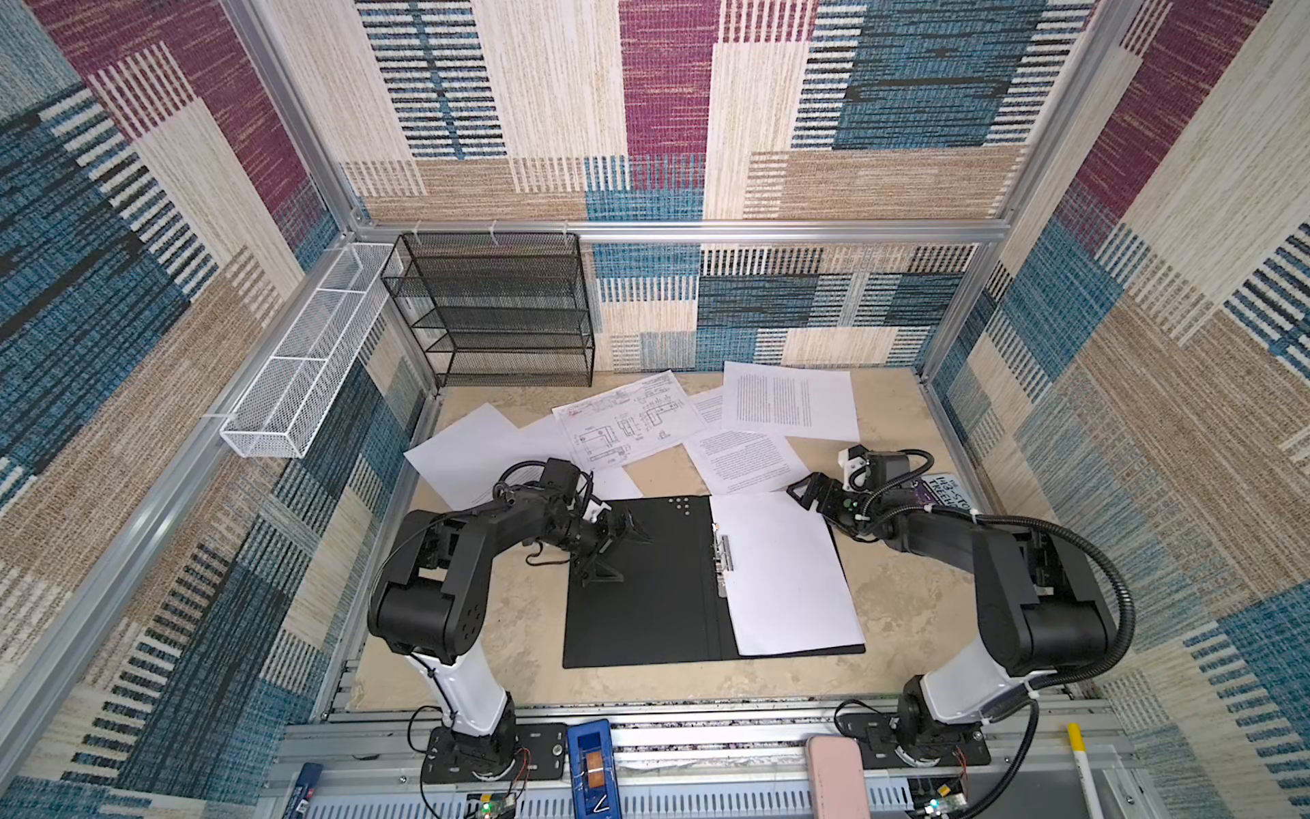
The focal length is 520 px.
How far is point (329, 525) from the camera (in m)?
0.885
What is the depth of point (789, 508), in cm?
100.0
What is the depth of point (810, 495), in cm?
87.4
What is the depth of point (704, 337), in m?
1.204
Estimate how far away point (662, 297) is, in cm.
111.6
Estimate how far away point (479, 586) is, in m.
0.509
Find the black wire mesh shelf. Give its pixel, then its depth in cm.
(486, 309), 112.8 cm
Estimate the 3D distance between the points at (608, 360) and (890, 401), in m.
0.658
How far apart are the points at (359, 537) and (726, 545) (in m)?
0.685
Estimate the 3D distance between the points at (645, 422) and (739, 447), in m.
0.212
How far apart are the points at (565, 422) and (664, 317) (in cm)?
32.2
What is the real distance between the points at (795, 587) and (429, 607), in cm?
62.3
